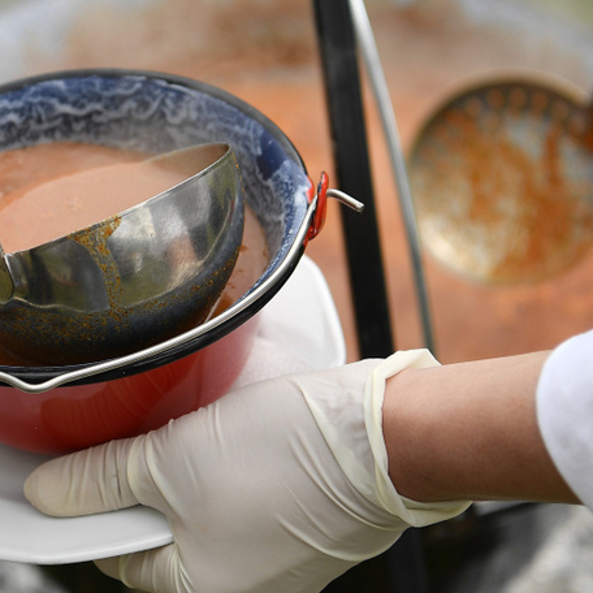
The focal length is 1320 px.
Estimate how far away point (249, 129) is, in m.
0.532
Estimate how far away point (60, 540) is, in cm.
50.7
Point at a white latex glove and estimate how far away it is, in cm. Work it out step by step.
Position in the image: (255, 490)
Endpoints: (39, 507), (467, 503)
Size in the image = √((467 − 39)² + (507 − 503)²) = 428 px
Real size ≈ 17.5 cm
Depth = focal length × real size ÷ size in the image = 1320 × 17.5 ÷ 428 = 54.0 cm
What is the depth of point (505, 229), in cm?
80.9
